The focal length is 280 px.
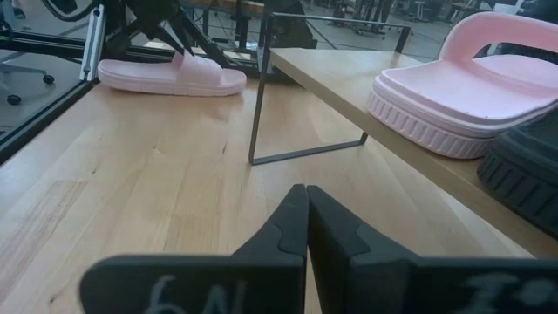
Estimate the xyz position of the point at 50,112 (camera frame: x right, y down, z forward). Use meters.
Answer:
(-0.308, -0.061, 0.378)

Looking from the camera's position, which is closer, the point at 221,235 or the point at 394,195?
the point at 221,235

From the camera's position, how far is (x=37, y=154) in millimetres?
316

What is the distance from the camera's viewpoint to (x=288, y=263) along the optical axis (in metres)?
0.036

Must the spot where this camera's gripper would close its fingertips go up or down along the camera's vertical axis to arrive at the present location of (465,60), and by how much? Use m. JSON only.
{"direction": "up", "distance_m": 0.103}

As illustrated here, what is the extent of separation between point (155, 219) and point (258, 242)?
0.784 feet

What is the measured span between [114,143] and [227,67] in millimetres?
312

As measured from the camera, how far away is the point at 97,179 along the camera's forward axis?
0.301 m

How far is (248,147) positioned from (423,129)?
0.891 ft

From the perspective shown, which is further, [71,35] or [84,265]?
[71,35]

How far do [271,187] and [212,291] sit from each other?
0.303 meters

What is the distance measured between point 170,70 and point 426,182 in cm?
44.9

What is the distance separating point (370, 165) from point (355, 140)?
6.4cm

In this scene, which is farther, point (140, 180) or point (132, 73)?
point (132, 73)

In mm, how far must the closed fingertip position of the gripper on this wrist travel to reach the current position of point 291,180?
244

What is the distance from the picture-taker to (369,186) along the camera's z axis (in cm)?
37.0

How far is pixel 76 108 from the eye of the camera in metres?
0.407

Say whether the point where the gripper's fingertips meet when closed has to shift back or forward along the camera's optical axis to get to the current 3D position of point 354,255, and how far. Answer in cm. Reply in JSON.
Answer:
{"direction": "back", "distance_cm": 4.9}

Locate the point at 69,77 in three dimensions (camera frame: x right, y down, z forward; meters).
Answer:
(-0.355, -0.137, 0.477)

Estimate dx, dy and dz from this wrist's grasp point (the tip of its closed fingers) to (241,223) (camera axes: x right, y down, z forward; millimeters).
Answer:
(-48, 47, 176)

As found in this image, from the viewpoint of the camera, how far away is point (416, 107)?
0.155 meters

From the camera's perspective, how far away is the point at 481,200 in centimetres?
13.6

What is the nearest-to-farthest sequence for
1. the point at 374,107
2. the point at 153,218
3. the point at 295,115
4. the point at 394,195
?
the point at 374,107 < the point at 153,218 < the point at 394,195 < the point at 295,115

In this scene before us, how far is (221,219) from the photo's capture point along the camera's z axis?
285mm

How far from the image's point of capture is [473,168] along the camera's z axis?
0.152 meters

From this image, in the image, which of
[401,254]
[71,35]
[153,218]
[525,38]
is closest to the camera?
[401,254]

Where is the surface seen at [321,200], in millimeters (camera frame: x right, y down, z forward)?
(13, 13, 91)
